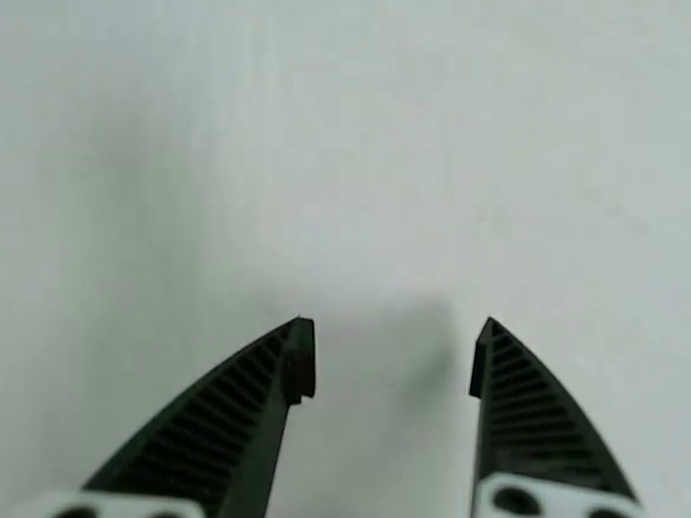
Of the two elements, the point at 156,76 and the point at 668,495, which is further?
the point at 156,76

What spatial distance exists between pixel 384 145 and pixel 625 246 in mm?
77

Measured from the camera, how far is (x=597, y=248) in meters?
0.155

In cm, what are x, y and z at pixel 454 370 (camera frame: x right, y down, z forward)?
(3.2, 3.3, 15.6)

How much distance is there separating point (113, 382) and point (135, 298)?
29 mm

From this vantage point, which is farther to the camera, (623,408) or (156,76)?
(156,76)

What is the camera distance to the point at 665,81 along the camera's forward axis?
0.158 m

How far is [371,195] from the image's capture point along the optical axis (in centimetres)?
16.8

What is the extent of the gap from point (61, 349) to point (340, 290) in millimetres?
100

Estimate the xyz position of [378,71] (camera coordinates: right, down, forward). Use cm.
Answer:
(1.1, -6.1, 17.2)

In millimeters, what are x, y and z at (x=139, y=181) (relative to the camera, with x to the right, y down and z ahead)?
(-72, -27, 185)

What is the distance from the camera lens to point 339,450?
0.159m

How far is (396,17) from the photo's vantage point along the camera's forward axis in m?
0.174

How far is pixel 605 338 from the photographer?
0.151m

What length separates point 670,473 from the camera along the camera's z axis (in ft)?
0.477

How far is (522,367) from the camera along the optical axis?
4.29 inches

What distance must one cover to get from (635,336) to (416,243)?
66 mm

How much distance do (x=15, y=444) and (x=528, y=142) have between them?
0.647 ft

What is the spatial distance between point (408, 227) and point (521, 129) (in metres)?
0.045

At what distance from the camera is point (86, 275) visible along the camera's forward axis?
0.185m
